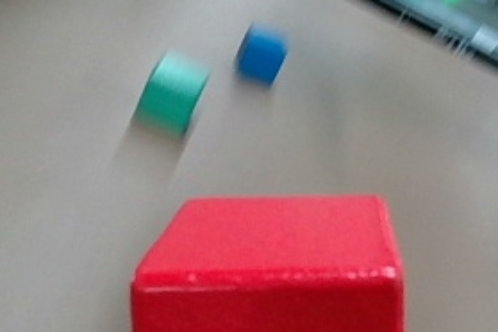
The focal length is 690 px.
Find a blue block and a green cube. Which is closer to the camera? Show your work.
Blue block: pixel (263, 52), depth ≈ 88.6 cm
Green cube: pixel (175, 88), depth ≈ 66.1 cm
Depths: 66.1 < 88.6
Closer to the camera: green cube
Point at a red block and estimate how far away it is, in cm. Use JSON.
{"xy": [266, 298], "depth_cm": 11.3}
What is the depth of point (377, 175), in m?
0.828
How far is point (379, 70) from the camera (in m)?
1.257
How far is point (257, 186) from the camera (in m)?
0.665
